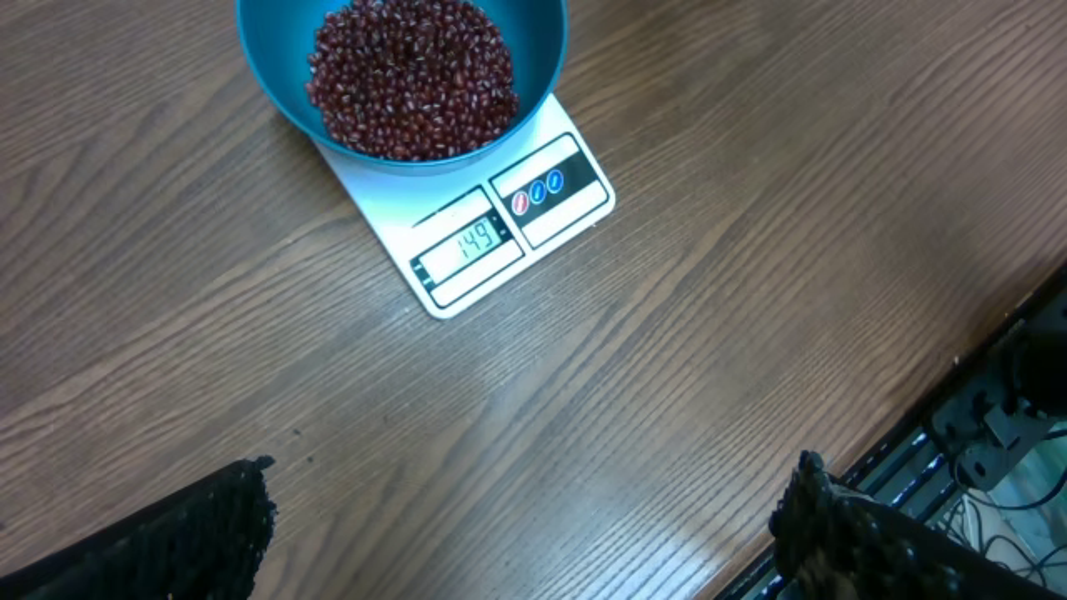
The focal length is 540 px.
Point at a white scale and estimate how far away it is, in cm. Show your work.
Pixel: (469, 224)
Endpoints: (379, 237), (566, 113)
Span in pixels = √((566 − 379)² + (237 − 113)²) = 224 px
True span ≈ 15.3 cm
Distance = focal length × true span ÷ span in pixels = 540 × 15.3 ÷ 224 = 36.9 cm
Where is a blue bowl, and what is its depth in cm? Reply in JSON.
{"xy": [279, 24], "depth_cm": 29.7}
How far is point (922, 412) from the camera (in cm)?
40.6
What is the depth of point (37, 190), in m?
0.332
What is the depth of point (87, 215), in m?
0.335
